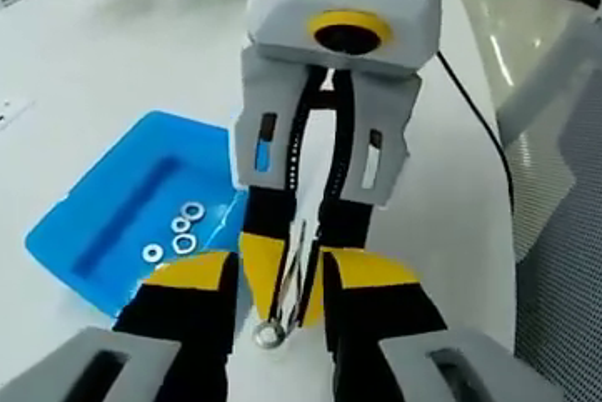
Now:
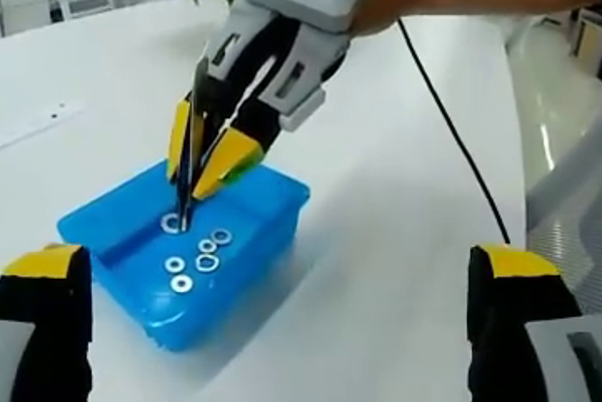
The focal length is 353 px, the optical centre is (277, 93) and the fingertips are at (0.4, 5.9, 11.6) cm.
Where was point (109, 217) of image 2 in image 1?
[73, 221]
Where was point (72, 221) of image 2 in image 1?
[40, 233]
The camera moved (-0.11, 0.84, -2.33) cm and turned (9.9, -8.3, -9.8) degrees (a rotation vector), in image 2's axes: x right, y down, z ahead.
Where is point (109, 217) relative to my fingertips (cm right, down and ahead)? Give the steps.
In image 1: (73, 221)
Lens distortion: too large to triangulate
Depth ≈ 24.7 cm
Right of the camera ≈ -13.5 cm
Down from the camera ≈ 9.9 cm
From the fingertips = (right, down, depth) - fingertips = (-13.5, 9.9, 24.7) - (0.4, 5.9, 11.6) = (-13.9, 4.0, 13.1) cm
Is that point where the fingertips would close? no
